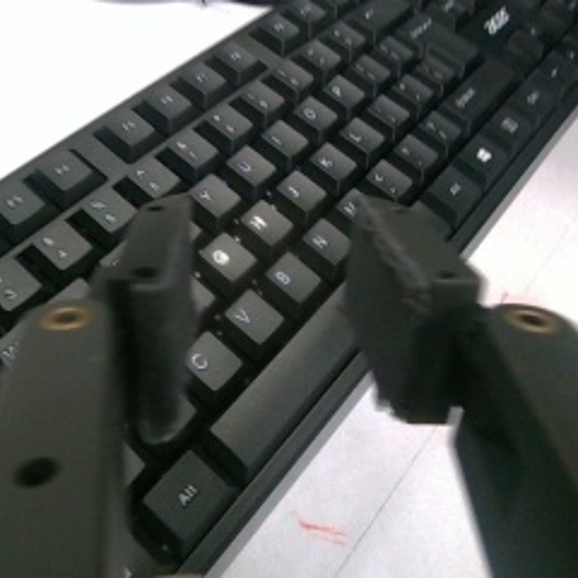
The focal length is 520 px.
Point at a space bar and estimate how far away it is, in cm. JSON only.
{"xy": [256, 425], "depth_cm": 14.1}
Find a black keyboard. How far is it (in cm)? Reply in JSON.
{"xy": [403, 102], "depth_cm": 20.8}
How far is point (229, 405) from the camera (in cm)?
14.4
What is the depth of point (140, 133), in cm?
18.2
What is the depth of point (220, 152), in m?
0.184
